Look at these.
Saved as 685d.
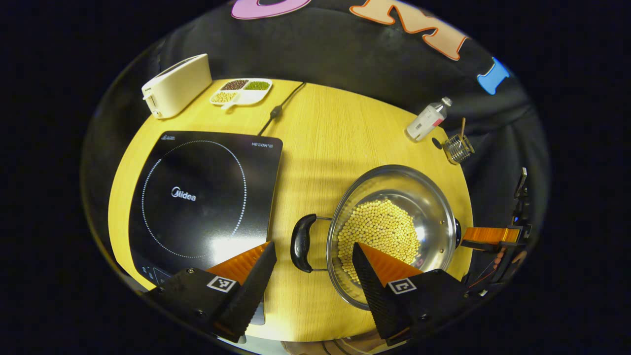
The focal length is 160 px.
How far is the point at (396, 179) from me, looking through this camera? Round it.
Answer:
24 centimetres
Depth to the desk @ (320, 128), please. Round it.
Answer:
33 centimetres
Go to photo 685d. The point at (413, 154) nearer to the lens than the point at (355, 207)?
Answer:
No
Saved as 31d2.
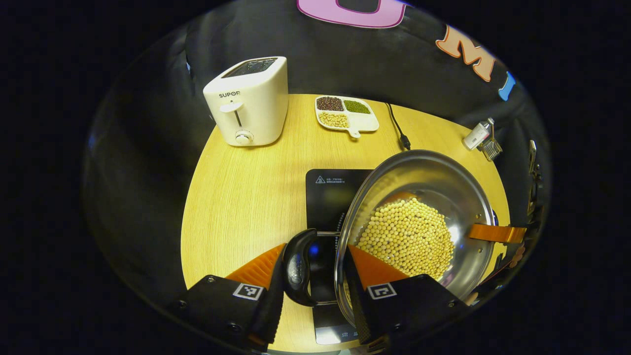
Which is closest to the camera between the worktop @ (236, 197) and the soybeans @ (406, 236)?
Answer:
The soybeans
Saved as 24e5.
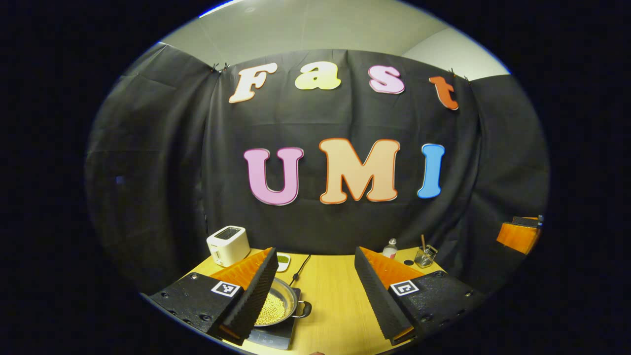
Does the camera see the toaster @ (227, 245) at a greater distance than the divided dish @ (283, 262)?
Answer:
No
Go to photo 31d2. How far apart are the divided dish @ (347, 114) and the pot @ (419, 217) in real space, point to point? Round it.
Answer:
31 centimetres
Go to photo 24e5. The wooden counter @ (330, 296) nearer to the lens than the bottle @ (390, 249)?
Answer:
Yes
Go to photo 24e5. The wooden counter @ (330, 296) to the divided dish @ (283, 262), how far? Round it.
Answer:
30 centimetres
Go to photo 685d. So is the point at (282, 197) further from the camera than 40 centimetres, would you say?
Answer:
No
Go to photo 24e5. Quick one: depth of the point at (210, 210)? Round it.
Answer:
73 centimetres
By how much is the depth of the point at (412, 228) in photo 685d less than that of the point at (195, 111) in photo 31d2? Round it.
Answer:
11 centimetres
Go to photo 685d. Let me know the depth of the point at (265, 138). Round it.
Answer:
24 centimetres
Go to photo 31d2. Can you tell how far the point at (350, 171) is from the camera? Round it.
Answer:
23 centimetres
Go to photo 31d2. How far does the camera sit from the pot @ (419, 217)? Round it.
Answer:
19 centimetres
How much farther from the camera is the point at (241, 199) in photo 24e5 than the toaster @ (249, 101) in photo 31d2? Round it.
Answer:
51 centimetres
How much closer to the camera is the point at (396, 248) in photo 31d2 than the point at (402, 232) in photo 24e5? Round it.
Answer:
49 centimetres
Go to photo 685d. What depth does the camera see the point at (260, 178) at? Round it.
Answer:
21 centimetres
